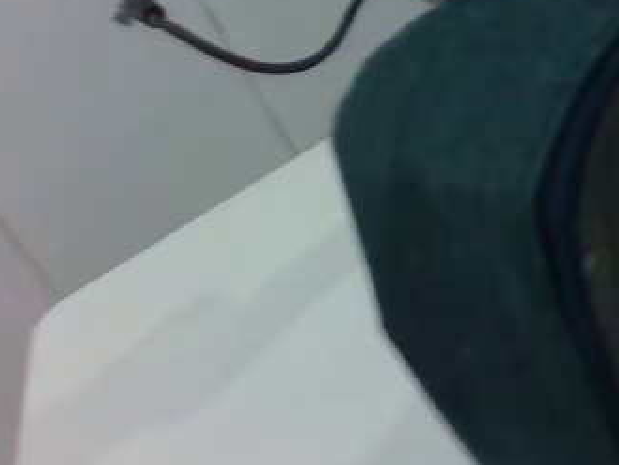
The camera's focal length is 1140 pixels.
**depth from camera for point <283, 174>**
78 centimeters

**Work out how much farther point <226, 76> lies from the camera than point <256, 294> does.**
79 centimeters

**What's the z-distance of point <10, 347> from the camera?**
156 centimeters

